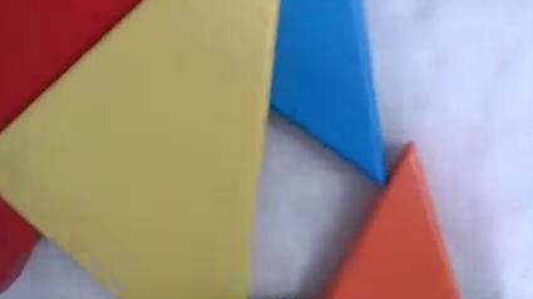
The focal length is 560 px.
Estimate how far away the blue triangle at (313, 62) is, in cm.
8.9
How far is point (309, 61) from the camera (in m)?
0.092
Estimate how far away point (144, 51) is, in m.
0.091
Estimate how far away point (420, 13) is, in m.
0.095
